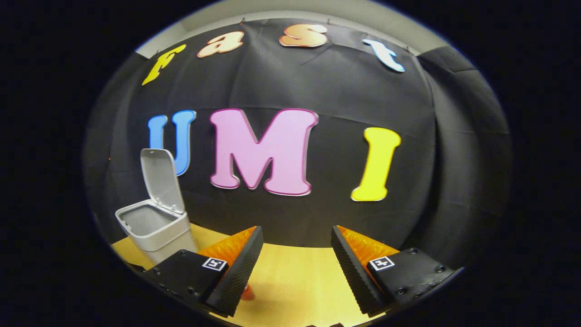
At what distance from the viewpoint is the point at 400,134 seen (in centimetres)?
42.2

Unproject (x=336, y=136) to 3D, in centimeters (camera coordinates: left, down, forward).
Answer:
(-14.0, -11.0, 42.6)

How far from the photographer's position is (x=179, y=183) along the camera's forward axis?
0.481 metres

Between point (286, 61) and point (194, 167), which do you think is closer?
point (286, 61)

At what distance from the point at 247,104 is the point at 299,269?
2.223 feet

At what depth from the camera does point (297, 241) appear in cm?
52.2

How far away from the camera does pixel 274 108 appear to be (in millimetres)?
414

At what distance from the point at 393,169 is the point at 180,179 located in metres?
0.853

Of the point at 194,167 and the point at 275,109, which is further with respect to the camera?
the point at 194,167

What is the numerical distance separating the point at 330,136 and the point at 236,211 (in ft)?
1.462

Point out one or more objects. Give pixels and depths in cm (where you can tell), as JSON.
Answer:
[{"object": "table", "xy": [295, 277], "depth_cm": 36.2}, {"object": "can", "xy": [247, 293]}, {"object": "bin", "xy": [157, 227]}]

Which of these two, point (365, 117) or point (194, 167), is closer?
point (365, 117)

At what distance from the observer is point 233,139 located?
432 mm

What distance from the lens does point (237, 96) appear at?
411 millimetres

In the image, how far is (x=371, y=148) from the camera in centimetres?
43.2

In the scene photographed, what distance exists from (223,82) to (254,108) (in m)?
0.193

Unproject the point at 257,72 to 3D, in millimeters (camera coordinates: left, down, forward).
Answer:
(121, -376, 397)

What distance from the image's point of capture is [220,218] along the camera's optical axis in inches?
20.14
